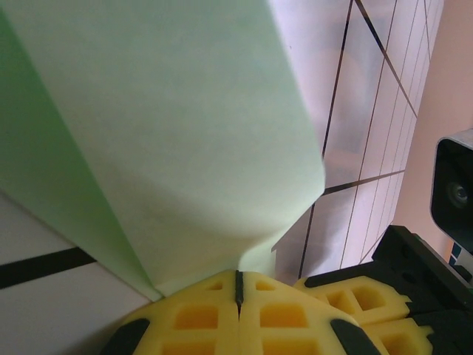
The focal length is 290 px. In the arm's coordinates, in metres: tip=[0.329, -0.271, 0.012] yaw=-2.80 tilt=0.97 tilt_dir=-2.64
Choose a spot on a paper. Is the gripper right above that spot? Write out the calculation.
Paper: pixel (174, 94)
Where the gripper would land: (224, 278)
Error right in the picture ≈ -0.018 m
Error up in the picture ≈ 0.060 m
Picture right, in the arm's axes = (cos(yaw), sin(yaw)) = (cos(-2.80), sin(-2.80)) = (-0.942, -0.335)
Picture up, in the arm's axes = (-sin(yaw), cos(yaw)) = (0.335, -0.942)
Move = error right · picture right + error up · picture up = -0.018 · (-0.942, -0.335) + 0.060 · (0.335, -0.942) = (0.037, -0.050) m
Goal = tip + move = (0.329, -0.271) + (0.037, -0.050) = (0.366, -0.321) m
Length of the move = √(0.037² + (-0.050)²) = 0.062 m
Lined up (within 0.02 m)? 0.062 ≥ 0.02, so no
